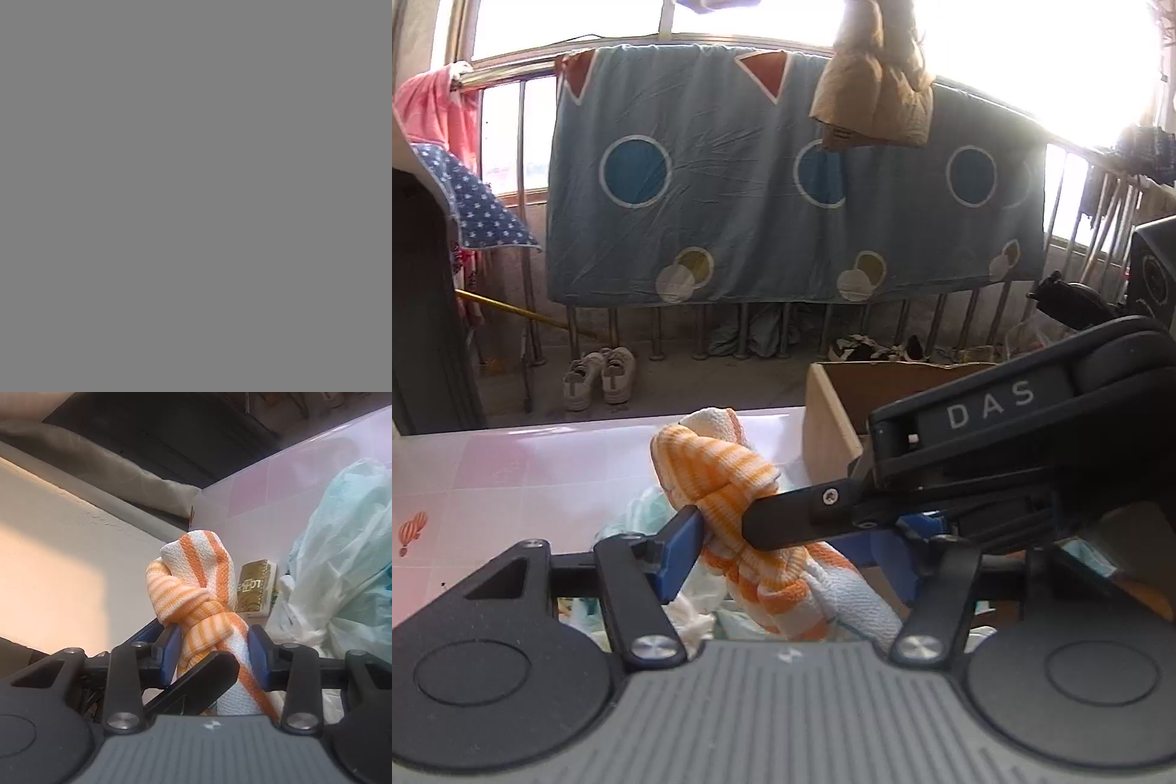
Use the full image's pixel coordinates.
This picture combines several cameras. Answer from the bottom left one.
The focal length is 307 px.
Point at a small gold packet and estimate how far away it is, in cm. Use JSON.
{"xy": [255, 589], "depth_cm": 44.2}
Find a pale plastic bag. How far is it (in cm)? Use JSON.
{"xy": [371, 555], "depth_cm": 22.6}
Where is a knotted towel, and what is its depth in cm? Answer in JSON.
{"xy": [196, 605], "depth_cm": 13.7}
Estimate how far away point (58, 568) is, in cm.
50.1
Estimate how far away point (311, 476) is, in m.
0.468
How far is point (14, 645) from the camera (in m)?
0.447
